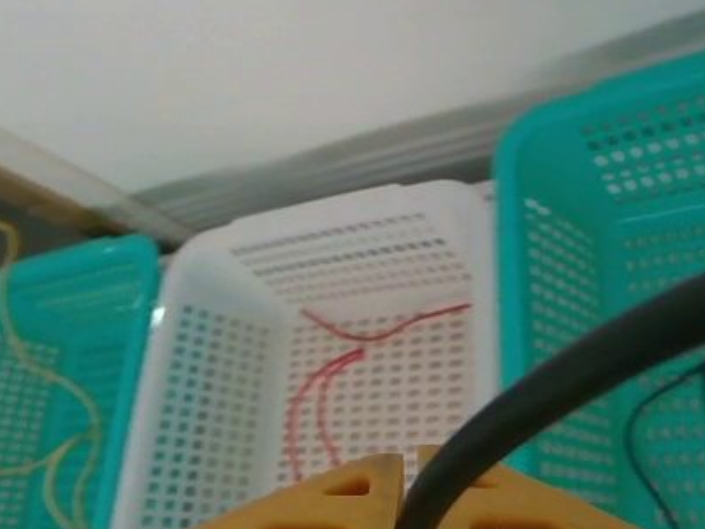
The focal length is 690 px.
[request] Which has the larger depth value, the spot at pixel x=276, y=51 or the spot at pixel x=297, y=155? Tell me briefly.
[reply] The spot at pixel x=297, y=155.
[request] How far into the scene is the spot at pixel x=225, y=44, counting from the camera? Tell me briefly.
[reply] About 47.6cm from the camera.
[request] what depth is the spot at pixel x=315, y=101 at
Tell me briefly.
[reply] Approximately 53.2cm.
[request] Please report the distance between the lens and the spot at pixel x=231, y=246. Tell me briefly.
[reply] Close to 51.6cm.
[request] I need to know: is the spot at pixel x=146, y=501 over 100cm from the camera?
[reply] no
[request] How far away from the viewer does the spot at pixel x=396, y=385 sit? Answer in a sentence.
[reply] It's roughly 50.1cm from the lens.
